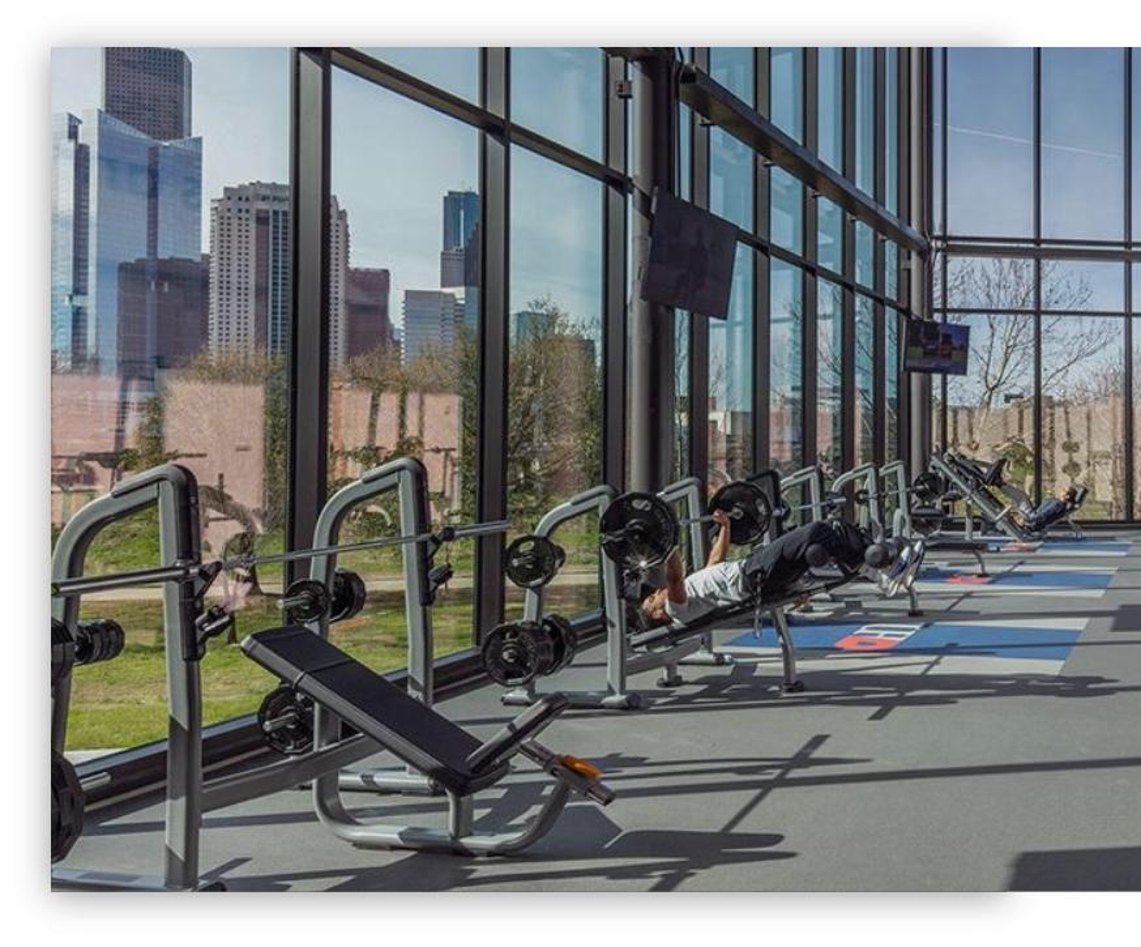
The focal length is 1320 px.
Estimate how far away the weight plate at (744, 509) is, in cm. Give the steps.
Endpoints: (740, 480), (740, 546)
True size ≈ 24.7 cm
Size in pixels = 546 - 480 = 66 px
Distance from the camera = focal length × true size / size in pixels = 1320 × 24.7 / 66 = 494.0 cm
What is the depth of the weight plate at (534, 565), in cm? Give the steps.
Endpoints: (503, 560), (565, 560)
True size ≈ 19.0 cm
Size in pixels = 565 - 503 = 62 px
Distance from the camera = focal length × true size / size in pixels = 1320 × 19.0 / 62 = 404.5 cm
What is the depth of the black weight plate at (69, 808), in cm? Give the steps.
Endpoints: (57, 752), (57, 863)
True size ≈ 19.1 cm
Size in pixels = 863 - 752 = 111 px
Distance from the camera = focal length × true size / size in pixels = 1320 × 19.1 / 111 = 227.1 cm
